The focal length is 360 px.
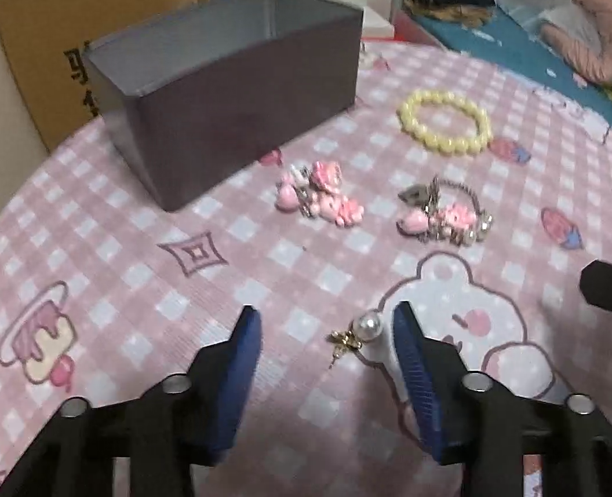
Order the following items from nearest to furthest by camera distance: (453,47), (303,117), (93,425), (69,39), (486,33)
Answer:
(93,425) < (303,117) < (69,39) < (453,47) < (486,33)

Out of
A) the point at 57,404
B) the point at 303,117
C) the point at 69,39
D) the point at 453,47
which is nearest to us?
the point at 57,404

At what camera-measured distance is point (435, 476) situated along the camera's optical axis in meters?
0.105

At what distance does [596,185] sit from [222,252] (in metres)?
0.252

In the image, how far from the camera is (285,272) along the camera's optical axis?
0.155 meters

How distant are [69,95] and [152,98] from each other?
2.690 ft

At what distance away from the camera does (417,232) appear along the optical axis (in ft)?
0.537

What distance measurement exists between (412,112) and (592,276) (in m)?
0.157

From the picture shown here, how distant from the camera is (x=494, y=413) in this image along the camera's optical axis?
0.205ft

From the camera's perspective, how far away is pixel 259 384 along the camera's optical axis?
12.7 centimetres

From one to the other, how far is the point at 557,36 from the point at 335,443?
164.5 centimetres

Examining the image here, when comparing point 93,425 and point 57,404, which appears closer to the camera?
point 93,425

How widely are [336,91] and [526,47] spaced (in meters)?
1.368

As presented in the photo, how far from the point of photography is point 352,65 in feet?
0.651

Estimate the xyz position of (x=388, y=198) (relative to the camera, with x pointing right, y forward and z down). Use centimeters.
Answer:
(4.2, 18.0, -2.5)

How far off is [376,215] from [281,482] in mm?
127

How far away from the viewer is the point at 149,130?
0.133m

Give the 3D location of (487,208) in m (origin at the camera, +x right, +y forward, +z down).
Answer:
(0.099, 0.177, -0.021)

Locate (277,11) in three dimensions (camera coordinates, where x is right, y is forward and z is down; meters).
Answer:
(-0.023, 0.223, -0.175)

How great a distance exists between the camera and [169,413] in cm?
6.7

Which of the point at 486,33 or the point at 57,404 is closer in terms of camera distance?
the point at 57,404

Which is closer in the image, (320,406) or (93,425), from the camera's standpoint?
(93,425)

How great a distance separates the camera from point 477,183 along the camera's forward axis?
0.617 ft
